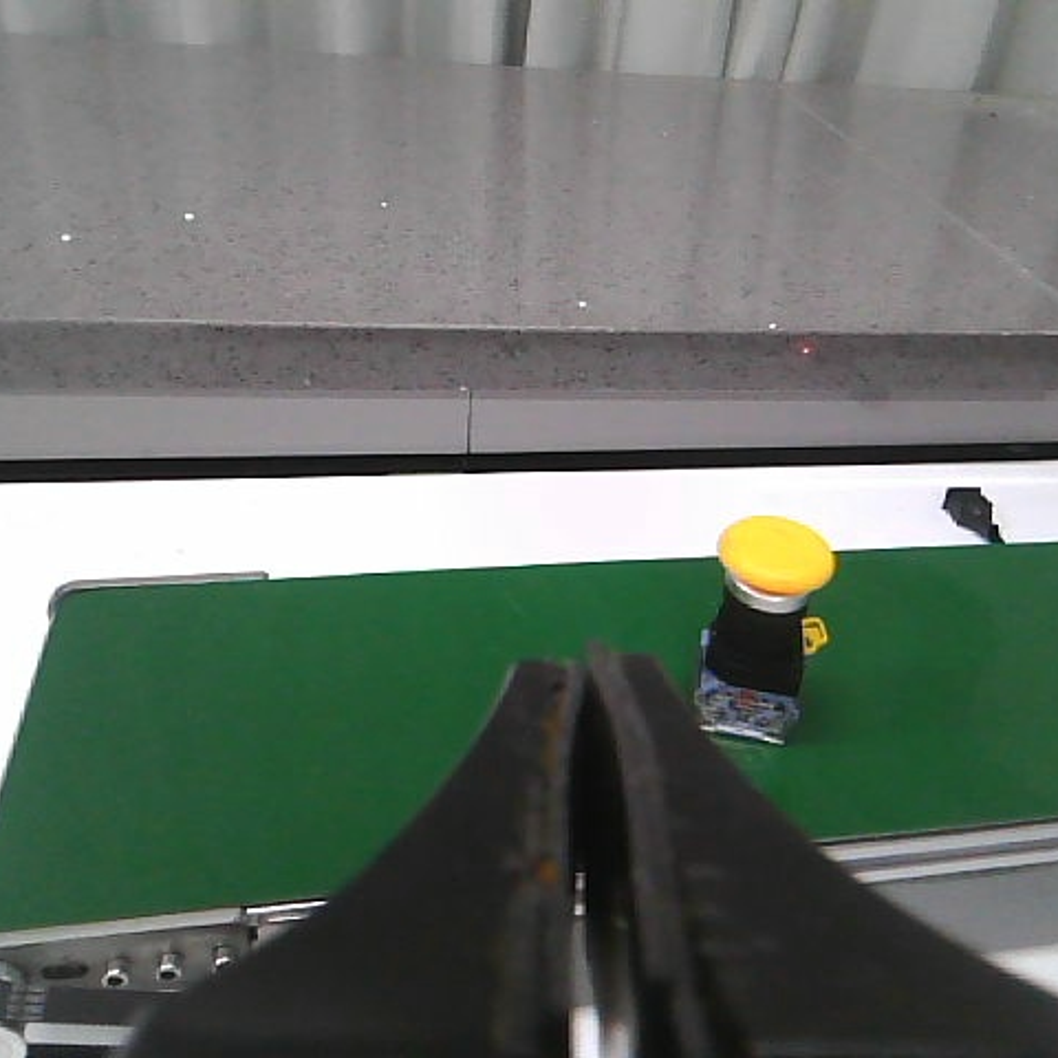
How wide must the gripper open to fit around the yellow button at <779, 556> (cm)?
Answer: 3.9 centimetres
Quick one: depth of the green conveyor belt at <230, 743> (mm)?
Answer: 360 millimetres
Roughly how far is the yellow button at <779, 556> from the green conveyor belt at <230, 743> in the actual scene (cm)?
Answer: 19.3 centimetres
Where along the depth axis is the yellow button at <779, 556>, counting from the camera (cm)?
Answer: 36.2 centimetres
